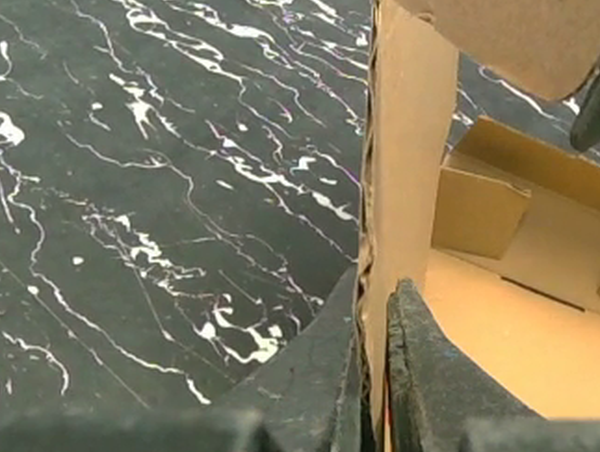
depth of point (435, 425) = 7.4 centimeters
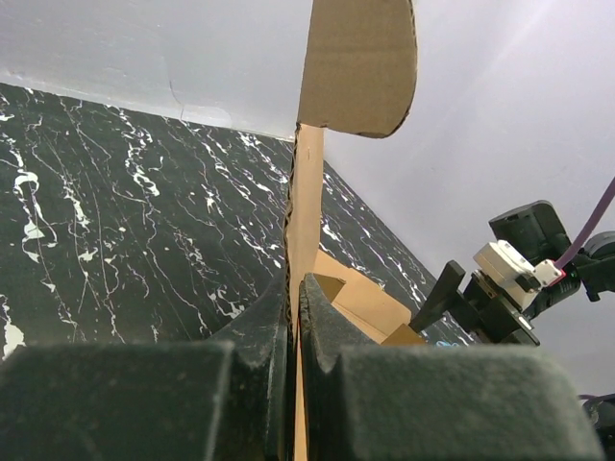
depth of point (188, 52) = 60.9 centimeters
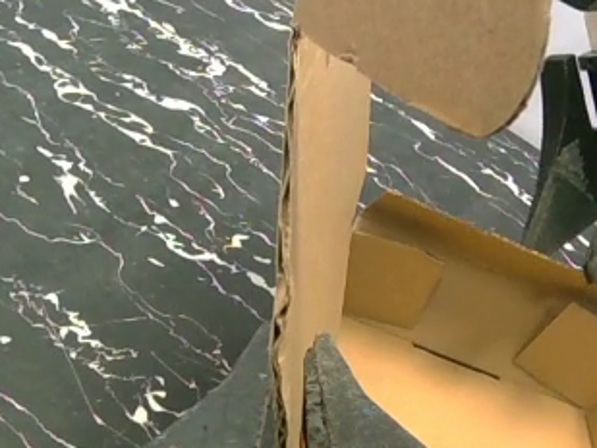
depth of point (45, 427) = 32.8 centimeters
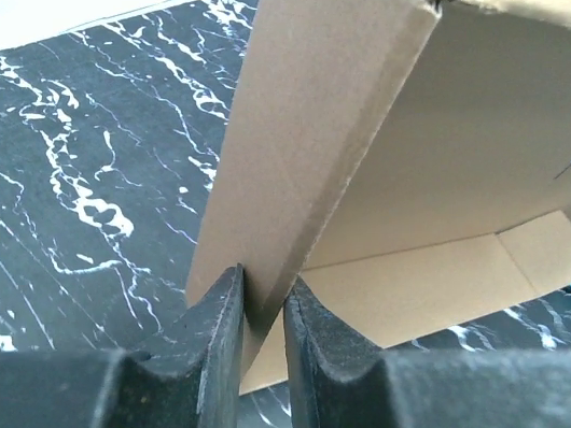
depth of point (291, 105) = 10.6 centimeters
